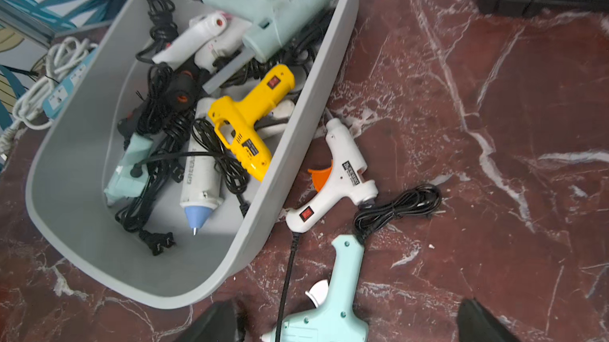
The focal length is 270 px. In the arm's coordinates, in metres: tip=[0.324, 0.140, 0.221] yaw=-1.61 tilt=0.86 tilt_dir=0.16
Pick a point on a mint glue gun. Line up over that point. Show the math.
Mint glue gun: at (324, 333)
Spot straight below the gripper: (389, 288)
Gap right in the picture ≈ -0.063 m
Gap up in the picture ≈ -0.037 m
Picture right, in the arm's axes = (cos(yaw), sin(yaw)) = (cos(-1.61), sin(-1.61)) = (-0.039, -0.999)
Picture up, in the arm's axes = (-sin(yaw), cos(yaw)) = (0.999, -0.039)
Move = gap right × picture right + gap up × picture up = -0.063 × (-0.039, -0.999) + (-0.037) × (0.999, -0.039) = (-0.035, 0.064) m
New position = tip + move = (0.324, 0.140) + (-0.035, 0.064) = (0.289, 0.204) m
Distance to move = √((-0.035)² + 0.064²) = 0.073 m
Lined up to begin with (within 0.02 m)? 0.073 ≥ 0.02, so no
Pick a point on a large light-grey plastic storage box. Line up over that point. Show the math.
Large light-grey plastic storage box: at (102, 238)
Spot straight below the gripper: (389, 288)
Gap right in the picture ≈ -0.336 m
Gap up in the picture ≈ 0.047 m
Picture right, in the arm's axes = (cos(yaw), sin(yaw)) = (cos(-1.61), sin(-1.61)) = (-0.039, -0.999)
Picture up, in the arm's axes = (-sin(yaw), cos(yaw)) = (0.999, -0.039)
Move = gap right × picture right + gap up × picture up = -0.336 × (-0.039, -0.999) + 0.047 × (0.999, -0.039) = (0.060, 0.334) m
New position = tip + move = (0.324, 0.140) + (0.060, 0.334) = (0.384, 0.474) m
Distance to move = √(0.060² + 0.334²) = 0.339 m
Lined up to begin with (within 0.02 m)? 0.339 ≥ 0.02, so no
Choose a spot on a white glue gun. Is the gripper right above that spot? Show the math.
White glue gun: at (338, 182)
Spot straight below the gripper: (389, 288)
Gap right in the picture ≈ -0.050 m
Gap up in the picture ≈ 0.104 m
Picture right, in the arm's axes = (cos(yaw), sin(yaw)) = (cos(-1.61), sin(-1.61)) = (-0.039, -0.999)
Picture up, in the arm's axes = (-sin(yaw), cos(yaw)) = (0.999, -0.039)
Move = gap right × picture right + gap up × picture up = -0.050 × (-0.039, -0.999) + 0.104 × (0.999, -0.039) = (0.106, 0.046) m
New position = tip + move = (0.324, 0.140) + (0.106, 0.046) = (0.430, 0.186) m
Distance to move = √(0.106² + 0.046²) = 0.116 m
Lined up (within 0.02 m)? 0.116 ≥ 0.02, so no
